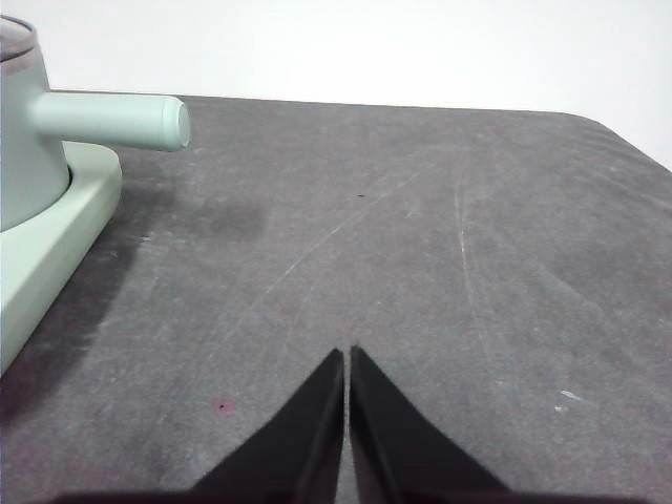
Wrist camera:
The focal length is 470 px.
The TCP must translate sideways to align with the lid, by 7.4 in left.
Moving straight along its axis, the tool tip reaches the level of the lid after 7.5 in.
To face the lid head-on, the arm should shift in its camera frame up.
